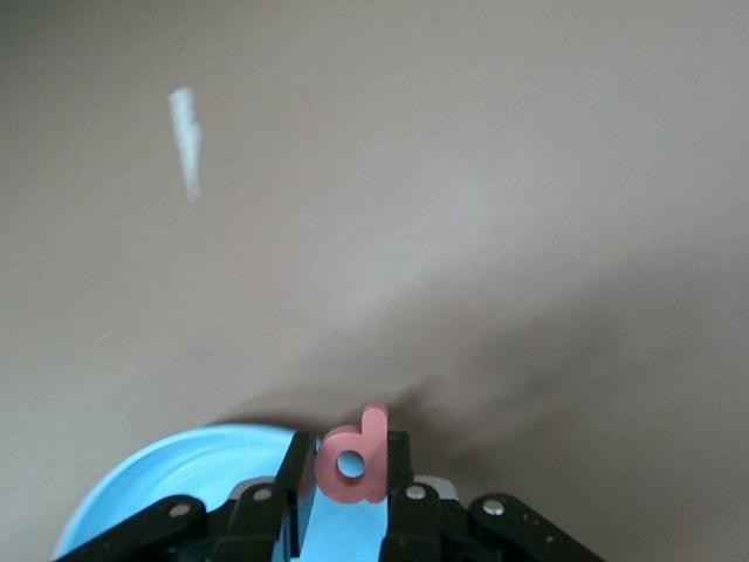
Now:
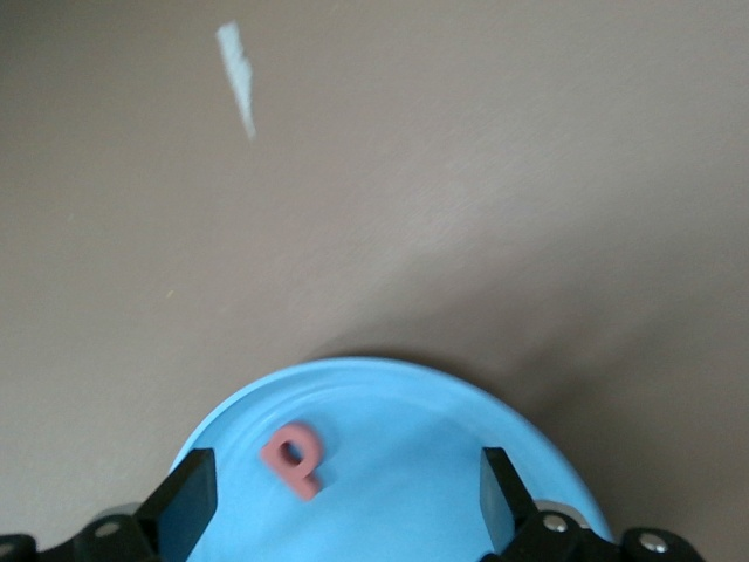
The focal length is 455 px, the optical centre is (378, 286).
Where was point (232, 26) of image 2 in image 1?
[186, 92]
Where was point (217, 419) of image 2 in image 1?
[127, 470]
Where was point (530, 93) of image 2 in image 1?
[453, 188]
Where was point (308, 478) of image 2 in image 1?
hidden
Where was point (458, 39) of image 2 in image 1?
[391, 129]
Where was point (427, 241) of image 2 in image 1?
[346, 317]
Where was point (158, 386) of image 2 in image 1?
[82, 426]
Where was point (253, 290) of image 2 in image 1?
[181, 344]
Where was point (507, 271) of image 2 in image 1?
[417, 353]
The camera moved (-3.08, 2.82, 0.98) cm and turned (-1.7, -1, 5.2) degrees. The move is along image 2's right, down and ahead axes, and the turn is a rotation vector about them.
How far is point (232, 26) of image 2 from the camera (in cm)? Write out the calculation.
Same point in image 1: (186, 92)
Lens distortion: small
With the camera's turn undone = (186, 92) rotated by (1.7, 1, -5.2) degrees = (176, 95)
Parallax in y = 95 - 26 = 69 px
Pixels from centre = 95 - 286 = -191 px
Depth = (focal length * move down - pixels from centre * move ahead) / parallax = (455 * 2.82 - (-191) * 0.98) / 69 = (1283.1 - (-187.18)) / 69 = 1470.28 / 69 = 21.3 cm
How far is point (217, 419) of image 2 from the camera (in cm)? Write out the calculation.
Same point in image 1: (127, 470)
Lens distortion: small
With the camera's turn undone = (127, 470) rotated by (1.7, 1, -5.2) degrees = (157, 474)
Parallax in x = 157 - 217 = -60 px
Pixels from centre = 157 - 378 = -221 px
Depth = (focal length * move right - pixels from centre * move ahead) / parallax = (455 * (-3.08) - (-221) * 0.98) / (-60) = (-1401.4 - (-216.58)) / (-60) = -1184.82 / (-60) = 19.7 cm
